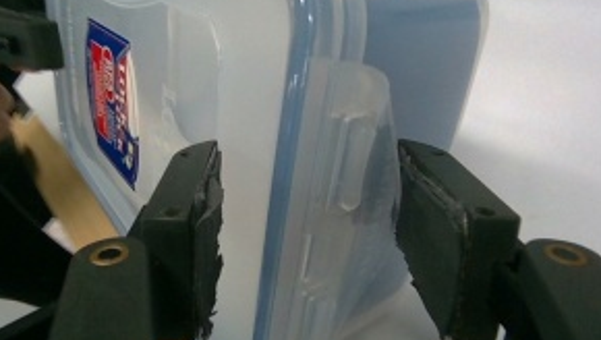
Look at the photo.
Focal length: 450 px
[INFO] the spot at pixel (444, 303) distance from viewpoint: 3.2 in
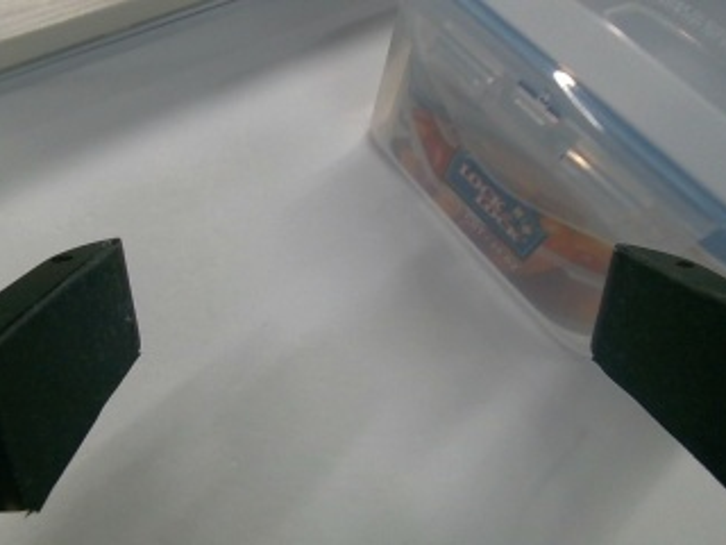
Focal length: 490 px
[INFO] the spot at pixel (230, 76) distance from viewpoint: 7.3 in
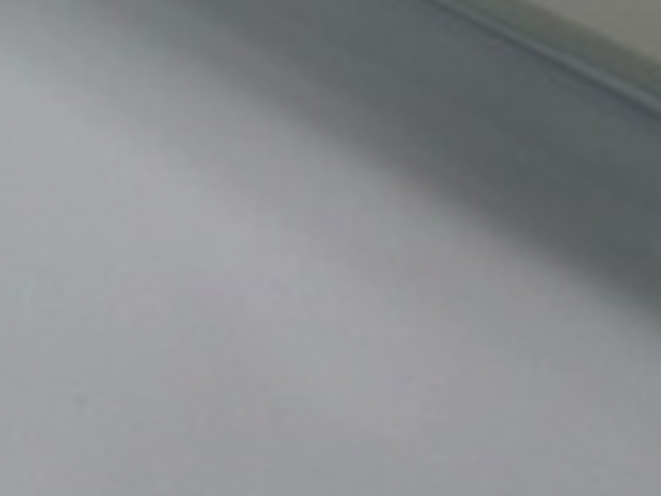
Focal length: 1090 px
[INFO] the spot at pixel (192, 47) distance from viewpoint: 11.1 in
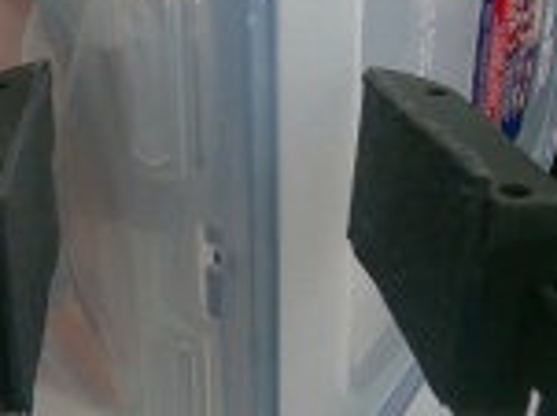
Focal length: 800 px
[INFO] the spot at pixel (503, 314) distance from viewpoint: 3.6 in
